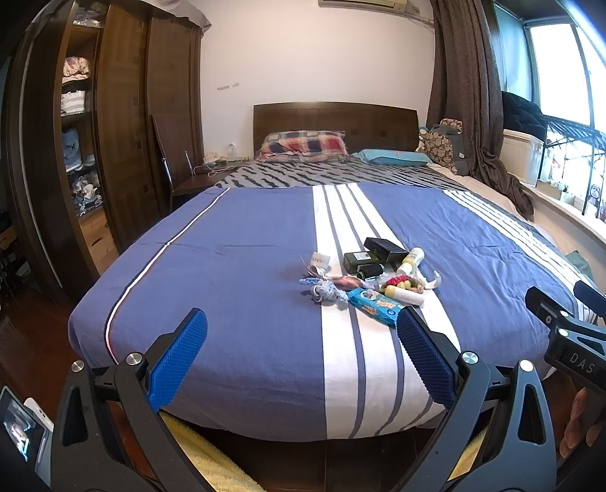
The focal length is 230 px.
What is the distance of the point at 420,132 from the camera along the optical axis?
1759 mm

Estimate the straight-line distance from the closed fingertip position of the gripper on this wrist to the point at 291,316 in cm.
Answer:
22.6

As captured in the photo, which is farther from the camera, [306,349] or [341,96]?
[341,96]

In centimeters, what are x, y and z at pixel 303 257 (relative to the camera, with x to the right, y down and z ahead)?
(0.0, 2.8, 49.1)

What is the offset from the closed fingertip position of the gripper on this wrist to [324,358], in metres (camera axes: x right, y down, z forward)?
(0.026, 0.113, 0.147)

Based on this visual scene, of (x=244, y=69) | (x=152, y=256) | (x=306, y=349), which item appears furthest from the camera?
(x=244, y=69)

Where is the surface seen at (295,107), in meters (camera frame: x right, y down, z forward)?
(-0.070, -1.179, 1.762)

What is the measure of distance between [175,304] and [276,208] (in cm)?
48.2

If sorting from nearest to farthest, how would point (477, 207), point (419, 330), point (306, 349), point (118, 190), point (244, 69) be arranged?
point (419, 330) → point (306, 349) → point (477, 207) → point (118, 190) → point (244, 69)

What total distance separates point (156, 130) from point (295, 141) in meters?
1.016

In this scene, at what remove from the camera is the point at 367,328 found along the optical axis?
31.1 centimetres

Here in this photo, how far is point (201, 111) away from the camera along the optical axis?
1834 mm

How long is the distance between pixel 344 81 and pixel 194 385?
2.216 m

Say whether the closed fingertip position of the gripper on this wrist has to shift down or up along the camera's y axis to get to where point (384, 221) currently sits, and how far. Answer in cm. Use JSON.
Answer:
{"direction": "up", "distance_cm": 10.0}

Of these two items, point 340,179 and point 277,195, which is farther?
point 340,179

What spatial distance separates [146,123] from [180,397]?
166.4cm

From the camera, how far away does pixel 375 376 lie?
25.5 centimetres

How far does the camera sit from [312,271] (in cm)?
43.1

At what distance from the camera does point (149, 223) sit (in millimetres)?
1391

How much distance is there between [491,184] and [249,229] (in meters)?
1.469

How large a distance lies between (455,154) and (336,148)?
3.054 feet

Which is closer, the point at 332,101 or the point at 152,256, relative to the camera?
the point at 152,256

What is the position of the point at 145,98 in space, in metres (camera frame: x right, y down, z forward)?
(-1.081, -0.995, 1.079)

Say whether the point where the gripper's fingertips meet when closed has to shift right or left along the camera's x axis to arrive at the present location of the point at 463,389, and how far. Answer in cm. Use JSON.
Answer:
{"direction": "right", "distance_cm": 5.0}

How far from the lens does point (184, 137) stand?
1.672 meters

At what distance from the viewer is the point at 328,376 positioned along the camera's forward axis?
0.851 feet

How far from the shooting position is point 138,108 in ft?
3.459
